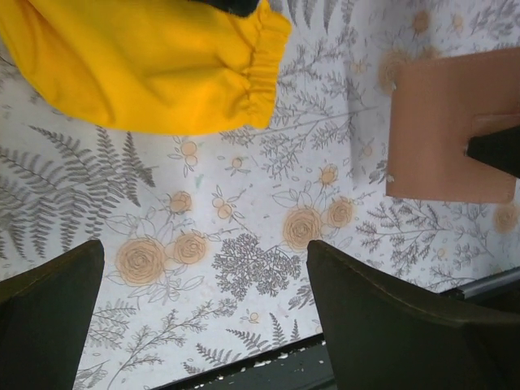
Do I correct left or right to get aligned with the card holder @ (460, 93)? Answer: Right.
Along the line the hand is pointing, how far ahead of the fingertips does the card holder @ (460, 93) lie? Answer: Around 13.0 centimetres.
